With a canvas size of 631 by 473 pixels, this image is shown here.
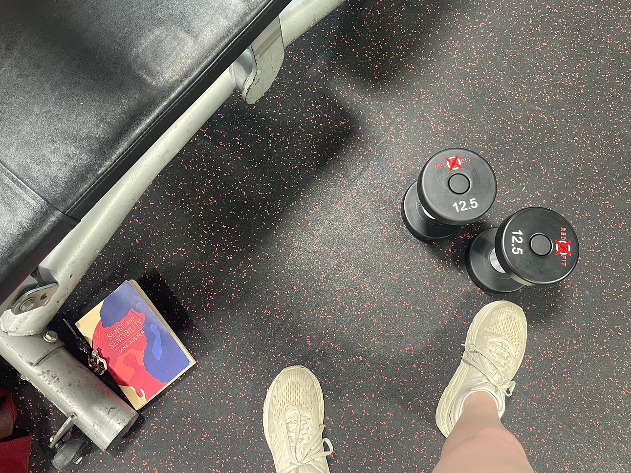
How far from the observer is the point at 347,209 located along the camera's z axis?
0.99 m

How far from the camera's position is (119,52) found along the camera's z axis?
1.60ft

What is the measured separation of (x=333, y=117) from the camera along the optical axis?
1018mm

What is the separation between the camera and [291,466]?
2.87ft

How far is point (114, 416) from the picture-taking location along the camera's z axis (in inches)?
33.2

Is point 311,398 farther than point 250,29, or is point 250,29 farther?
point 311,398

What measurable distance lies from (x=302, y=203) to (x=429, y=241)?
11.9 inches

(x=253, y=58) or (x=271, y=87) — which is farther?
(x=271, y=87)

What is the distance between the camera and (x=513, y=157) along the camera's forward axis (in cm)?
100

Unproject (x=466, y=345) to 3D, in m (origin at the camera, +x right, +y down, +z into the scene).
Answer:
(0.33, 0.24, 0.93)

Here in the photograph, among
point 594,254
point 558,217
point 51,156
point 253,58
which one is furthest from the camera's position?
point 594,254

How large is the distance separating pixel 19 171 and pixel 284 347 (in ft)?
2.07

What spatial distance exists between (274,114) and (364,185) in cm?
27

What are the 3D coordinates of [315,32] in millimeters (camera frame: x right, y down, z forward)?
(2, -491, 1045)

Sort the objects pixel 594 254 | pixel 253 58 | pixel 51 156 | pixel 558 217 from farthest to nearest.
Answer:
pixel 594 254
pixel 558 217
pixel 253 58
pixel 51 156

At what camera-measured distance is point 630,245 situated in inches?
38.1

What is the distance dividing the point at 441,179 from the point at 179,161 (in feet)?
1.94

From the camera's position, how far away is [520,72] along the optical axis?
1.04 meters

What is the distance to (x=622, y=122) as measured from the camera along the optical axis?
102cm

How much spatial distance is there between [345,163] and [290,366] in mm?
473

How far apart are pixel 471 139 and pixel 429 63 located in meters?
0.21

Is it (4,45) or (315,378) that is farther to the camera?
(315,378)

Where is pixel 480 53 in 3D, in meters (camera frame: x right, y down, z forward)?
(0.40, -0.45, 1.04)
